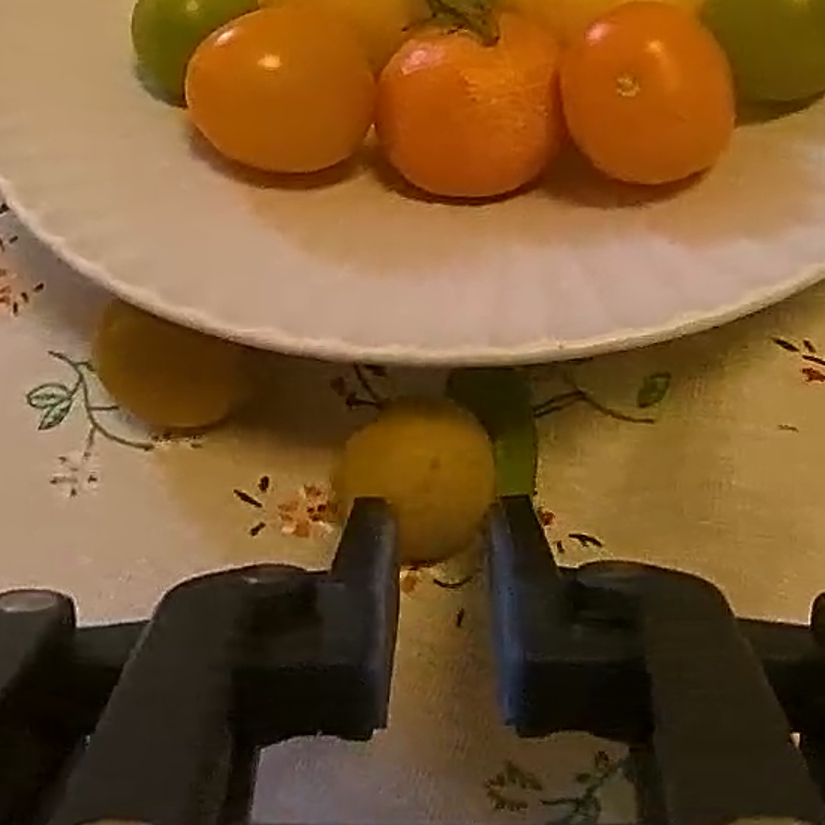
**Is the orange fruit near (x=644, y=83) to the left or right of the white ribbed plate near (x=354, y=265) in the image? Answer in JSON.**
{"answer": "right"}

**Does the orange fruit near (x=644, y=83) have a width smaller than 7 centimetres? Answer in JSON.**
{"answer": true}

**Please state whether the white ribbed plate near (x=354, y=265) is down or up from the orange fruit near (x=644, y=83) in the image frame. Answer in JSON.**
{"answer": "down"}

